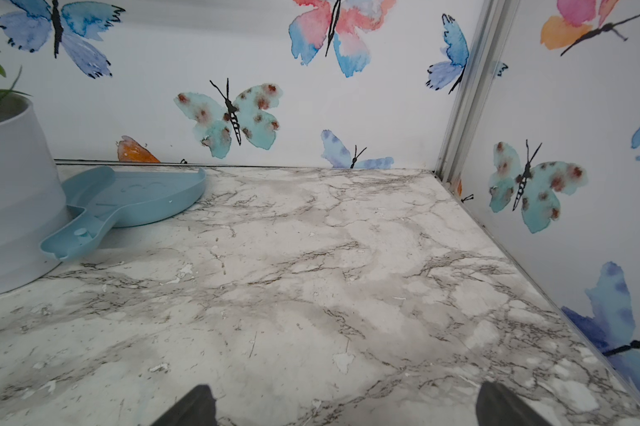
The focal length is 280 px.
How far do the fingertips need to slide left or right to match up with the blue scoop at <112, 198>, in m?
left: 0.271 m
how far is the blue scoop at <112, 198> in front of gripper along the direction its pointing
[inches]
roughly 9.9 in
